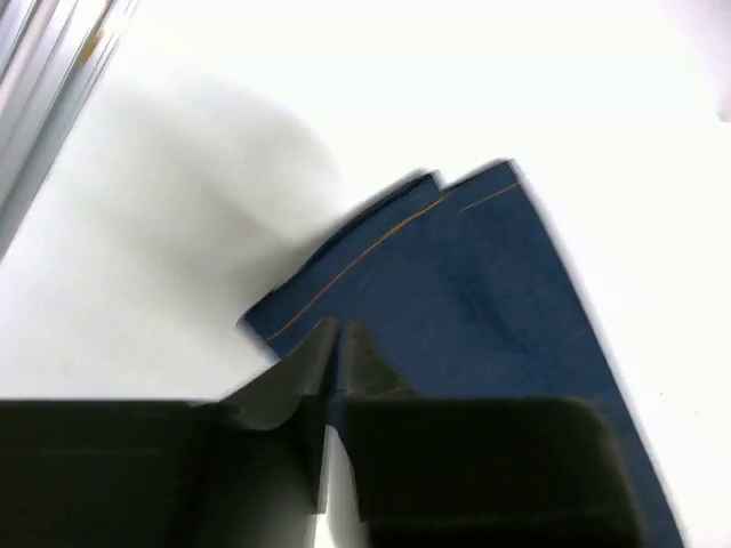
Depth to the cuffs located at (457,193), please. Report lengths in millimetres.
About 238 millimetres from the camera.
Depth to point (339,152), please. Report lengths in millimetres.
About 225 millimetres from the camera.
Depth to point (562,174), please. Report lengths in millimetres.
About 240 millimetres from the camera.
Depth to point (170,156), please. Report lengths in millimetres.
About 219 millimetres from the camera.
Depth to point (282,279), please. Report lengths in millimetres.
About 247 millimetres from the camera.
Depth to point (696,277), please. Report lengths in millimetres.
About 271 millimetres from the camera.
